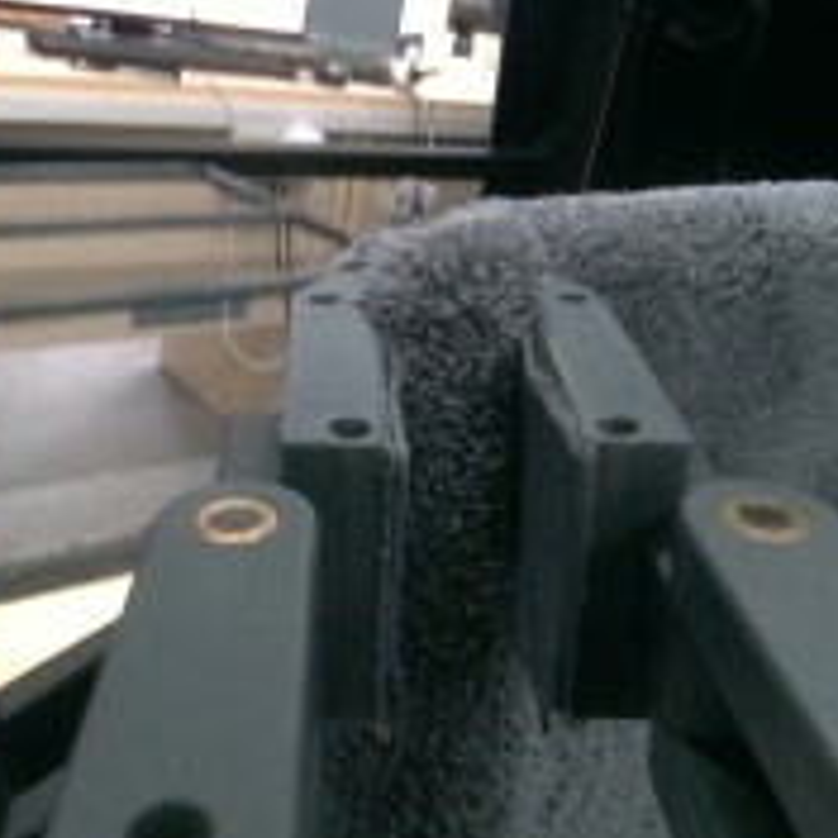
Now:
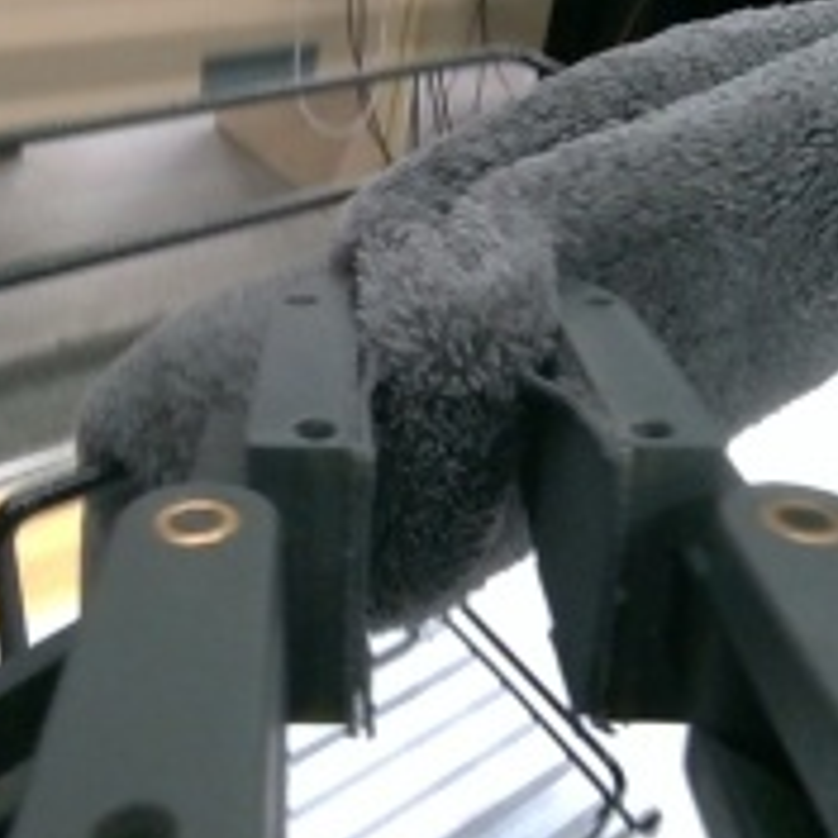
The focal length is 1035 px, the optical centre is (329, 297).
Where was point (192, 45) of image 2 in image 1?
[127, 280]
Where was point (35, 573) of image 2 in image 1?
out of view
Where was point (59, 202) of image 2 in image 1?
out of view
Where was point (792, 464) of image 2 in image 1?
hidden
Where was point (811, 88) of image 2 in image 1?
moved
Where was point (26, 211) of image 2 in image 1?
out of view
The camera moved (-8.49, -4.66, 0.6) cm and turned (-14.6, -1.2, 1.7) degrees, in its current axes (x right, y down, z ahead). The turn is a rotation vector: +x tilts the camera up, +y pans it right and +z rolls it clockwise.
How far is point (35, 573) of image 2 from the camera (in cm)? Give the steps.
Match in image 1: out of view, so can't triangulate
Estimated depth ≈ 46.5 cm
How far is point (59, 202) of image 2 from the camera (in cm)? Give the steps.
Match in image 1: out of view, so can't triangulate
Estimated depth ≈ 190.6 cm
